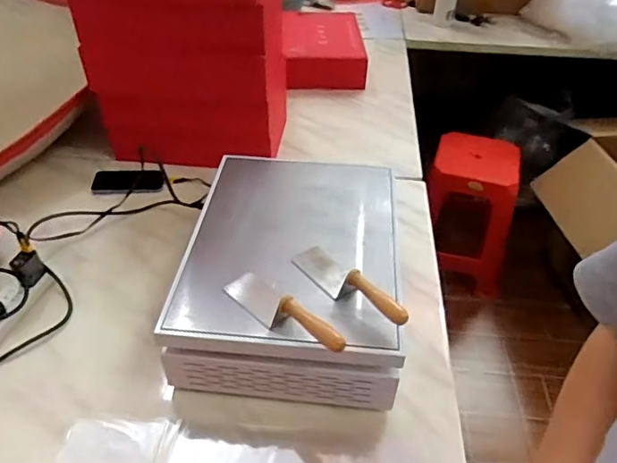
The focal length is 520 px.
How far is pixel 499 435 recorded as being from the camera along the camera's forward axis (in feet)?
4.762

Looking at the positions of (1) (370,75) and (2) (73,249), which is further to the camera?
(1) (370,75)

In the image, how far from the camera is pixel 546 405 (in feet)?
5.142

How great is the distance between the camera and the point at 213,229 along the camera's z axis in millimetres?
813

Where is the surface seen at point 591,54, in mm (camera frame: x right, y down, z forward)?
(919, -574, 1696)

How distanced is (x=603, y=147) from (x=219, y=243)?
1.399 m

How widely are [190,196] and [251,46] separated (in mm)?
334

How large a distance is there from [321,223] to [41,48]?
4.013ft

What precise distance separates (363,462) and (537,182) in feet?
4.310

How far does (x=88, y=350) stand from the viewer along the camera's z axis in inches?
31.14

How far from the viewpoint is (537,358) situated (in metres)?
1.663

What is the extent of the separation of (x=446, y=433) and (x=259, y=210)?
430mm

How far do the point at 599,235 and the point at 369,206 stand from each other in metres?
1.229

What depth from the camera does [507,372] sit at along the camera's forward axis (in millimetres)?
1619

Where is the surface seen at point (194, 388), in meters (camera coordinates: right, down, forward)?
(-0.157, 0.216, 0.720)

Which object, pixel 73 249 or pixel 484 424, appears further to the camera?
pixel 484 424

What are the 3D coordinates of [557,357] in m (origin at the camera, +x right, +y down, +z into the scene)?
(0.800, 0.403, 1.677)

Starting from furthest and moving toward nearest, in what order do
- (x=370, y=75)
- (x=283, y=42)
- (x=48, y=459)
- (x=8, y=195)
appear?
(x=370, y=75) > (x=283, y=42) > (x=8, y=195) > (x=48, y=459)

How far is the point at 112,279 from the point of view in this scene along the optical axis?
90.2 cm

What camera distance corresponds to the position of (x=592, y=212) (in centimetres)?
172.5

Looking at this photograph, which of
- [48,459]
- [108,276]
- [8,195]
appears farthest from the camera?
[8,195]

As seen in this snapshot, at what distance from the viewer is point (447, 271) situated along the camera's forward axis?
69.98 inches

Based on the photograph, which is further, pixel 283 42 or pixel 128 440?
pixel 283 42
